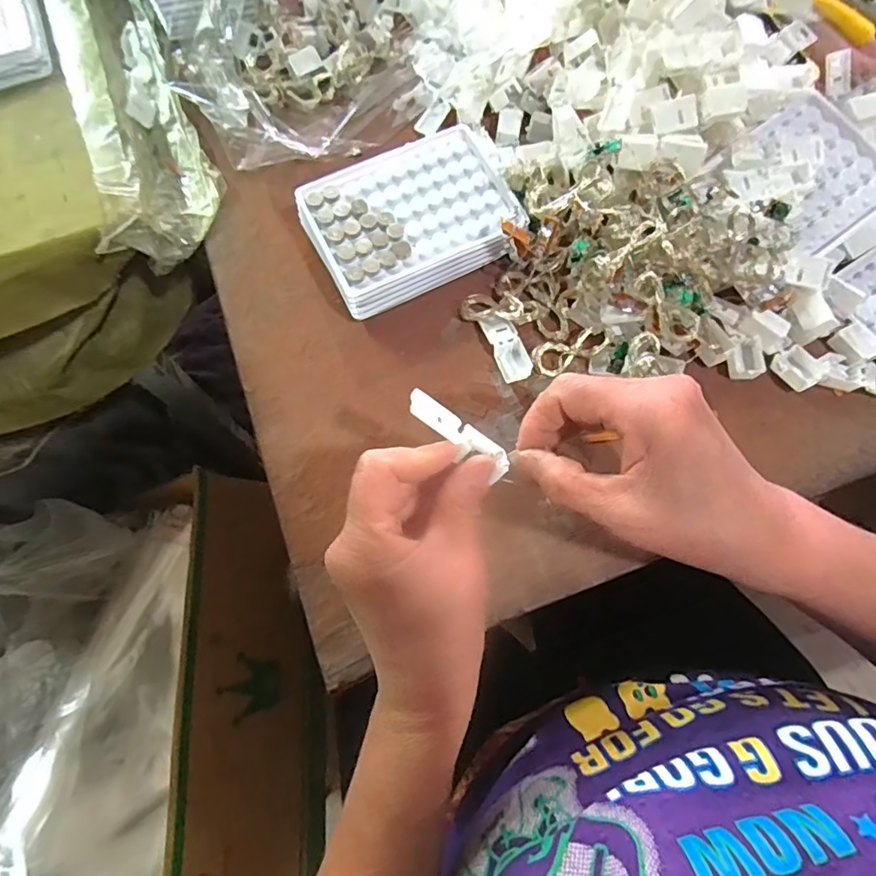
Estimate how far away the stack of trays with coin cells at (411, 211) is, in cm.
37.4
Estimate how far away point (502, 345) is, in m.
0.351
